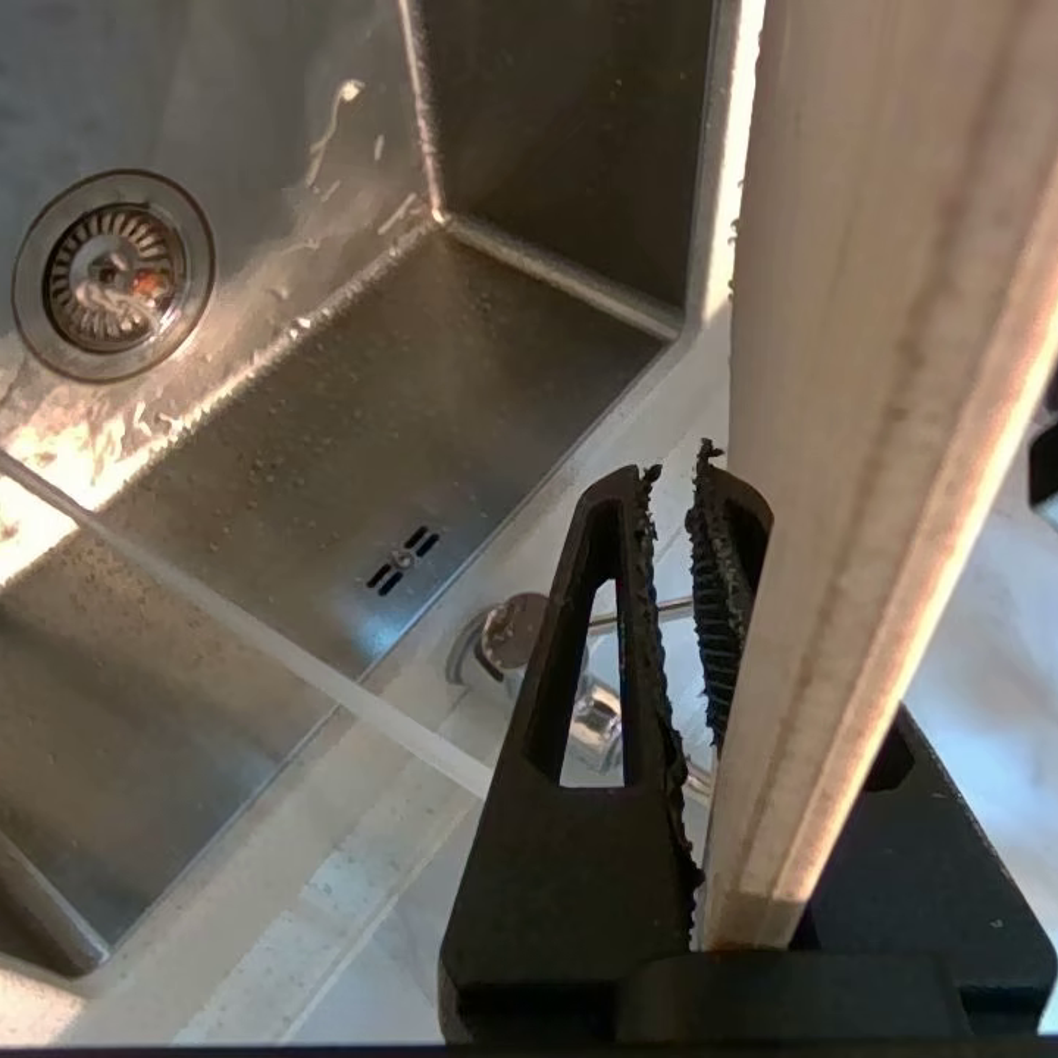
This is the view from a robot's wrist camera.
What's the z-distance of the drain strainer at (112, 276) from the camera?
0.496m

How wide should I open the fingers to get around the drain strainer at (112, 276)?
0.109m

